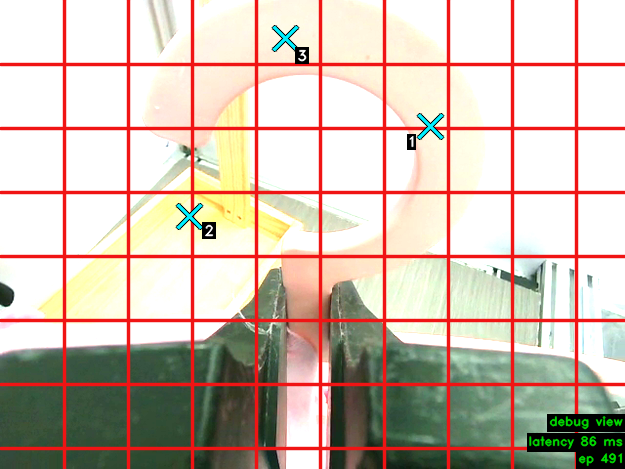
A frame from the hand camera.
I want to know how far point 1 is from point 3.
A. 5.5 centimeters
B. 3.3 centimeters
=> B. 3.3 centimeters
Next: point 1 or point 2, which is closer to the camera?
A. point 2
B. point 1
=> B. point 1
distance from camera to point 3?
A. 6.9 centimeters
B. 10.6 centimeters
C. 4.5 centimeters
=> A. 6.9 centimeters
